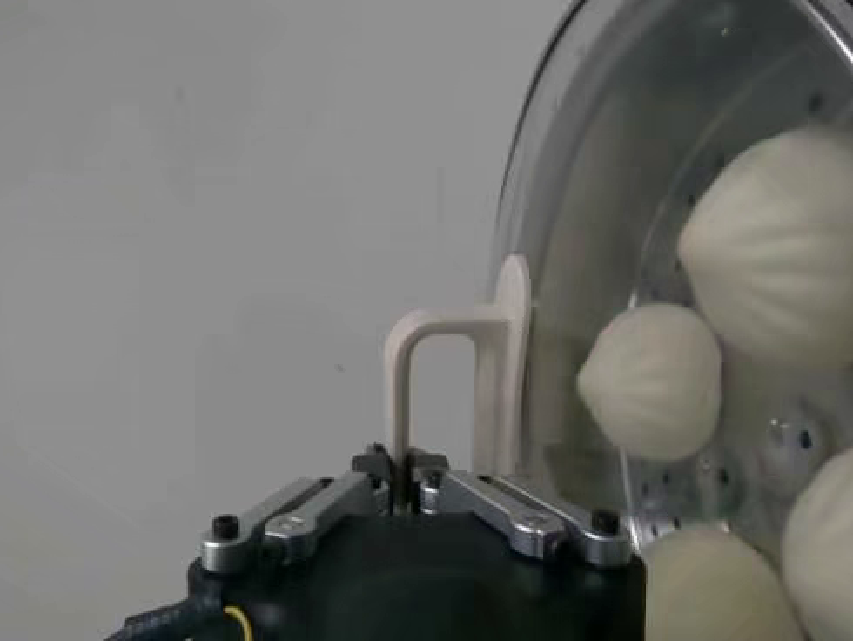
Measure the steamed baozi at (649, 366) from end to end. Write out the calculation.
Actual span ≈ 7.1 cm
Endpoints: (649, 305), (649, 457)
Span in pixels = 457 - 305 = 152 px
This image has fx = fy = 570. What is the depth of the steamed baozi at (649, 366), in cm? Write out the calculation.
Depth = focal length * actual span / span in pixels = 570 * 7.1 / 152 = 26.6 cm
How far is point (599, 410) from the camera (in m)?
0.278
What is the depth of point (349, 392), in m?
0.515
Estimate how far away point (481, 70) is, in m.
0.453
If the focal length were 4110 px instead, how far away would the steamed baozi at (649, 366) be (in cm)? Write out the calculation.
Depth = focal length * actual span / span in pixels = 4110 * 7.1 / 152 = 192.0 cm
